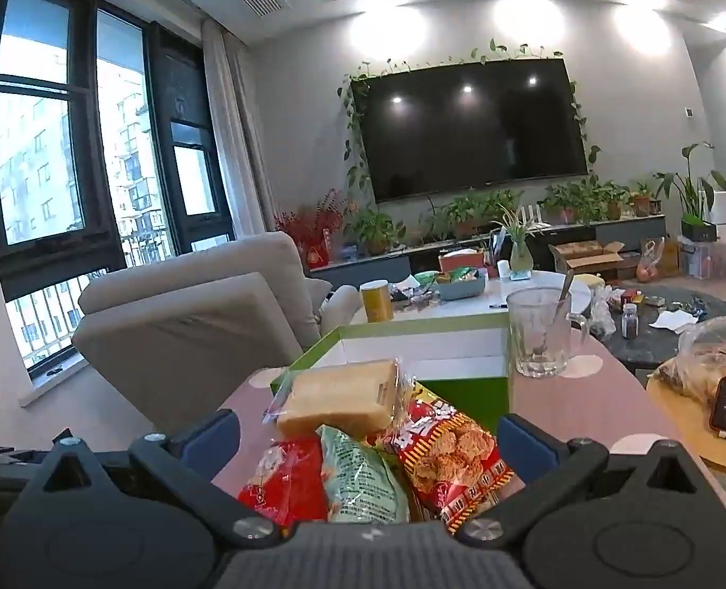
Give me the range from the camera to the spot at pixel <68, 132>.
Answer: That's 1.19 m.
How much distance lies between the spot at pixel <690, 237> and the spot at pixel <241, 105>, point to point?
Answer: That's roughly 3.24 m.
how far away is the spot at pixel <514, 96> from the camera in this shot
Answer: Depth: 2.39 m.
Estimate depth: the spot at pixel <179, 147>.
Answer: Roughly 2.12 m.
What distance separates the spot at pixel <241, 105> from the camera?
Answer: I'd say 2.47 m.
Report the depth value at the spot at pixel <323, 322>.
Answer: Somewhere near 1.08 m.
Work out how far the spot at pixel <690, 237> is from the camera's viewpoint.
Answer: Its depth is about 1.95 m.
